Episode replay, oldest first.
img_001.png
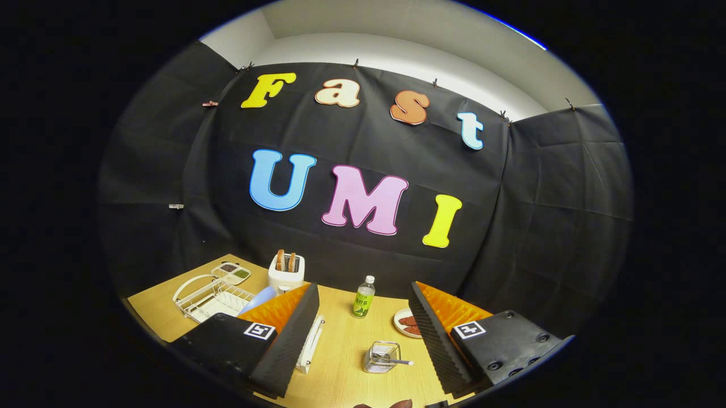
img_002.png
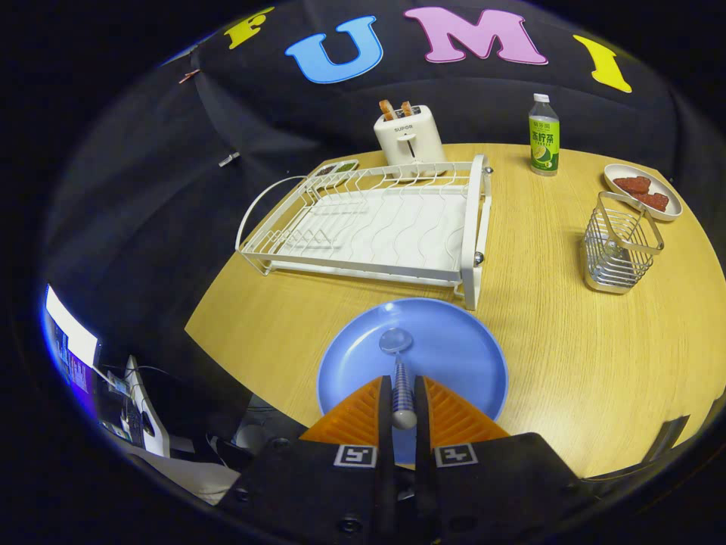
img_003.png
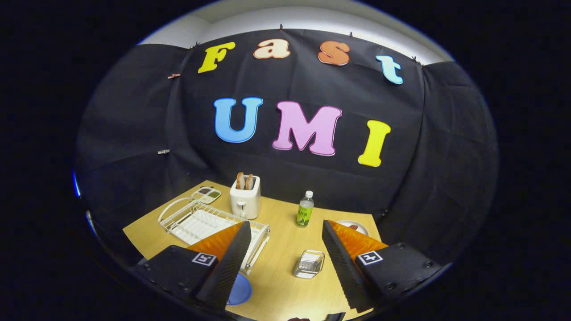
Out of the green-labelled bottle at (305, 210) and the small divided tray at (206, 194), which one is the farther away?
The small divided tray
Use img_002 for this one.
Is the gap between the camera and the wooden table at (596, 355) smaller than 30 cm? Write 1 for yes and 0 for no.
1
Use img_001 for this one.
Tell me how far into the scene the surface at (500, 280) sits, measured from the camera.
Approx. 78.9 cm
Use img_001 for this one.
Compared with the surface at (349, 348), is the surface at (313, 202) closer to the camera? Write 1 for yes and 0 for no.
0
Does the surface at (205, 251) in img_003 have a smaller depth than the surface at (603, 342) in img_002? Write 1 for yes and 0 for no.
1
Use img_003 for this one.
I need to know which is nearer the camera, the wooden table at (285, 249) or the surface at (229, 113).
The wooden table at (285, 249)
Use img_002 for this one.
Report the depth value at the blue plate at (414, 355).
Approx. 23.5 cm
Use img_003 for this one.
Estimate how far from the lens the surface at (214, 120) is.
Approx. 80.4 cm
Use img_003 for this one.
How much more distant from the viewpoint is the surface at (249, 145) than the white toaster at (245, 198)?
Approx. 27.0 cm
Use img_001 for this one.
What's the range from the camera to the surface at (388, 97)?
Approx. 79.1 cm
